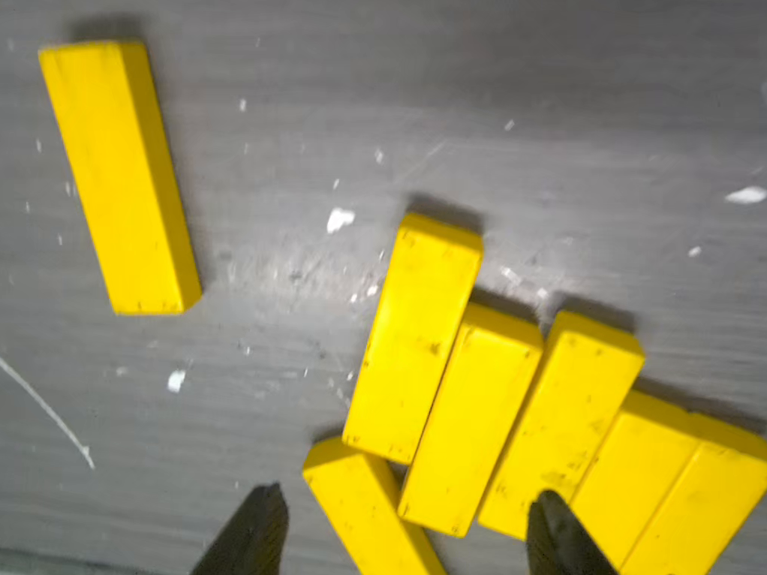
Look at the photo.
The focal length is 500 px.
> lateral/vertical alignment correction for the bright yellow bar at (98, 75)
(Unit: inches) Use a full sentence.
To line the gripper up with the bright yellow bar at (98, 75), it should move 4.3 in left and 2.1 in up.
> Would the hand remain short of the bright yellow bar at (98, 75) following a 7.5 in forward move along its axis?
No.
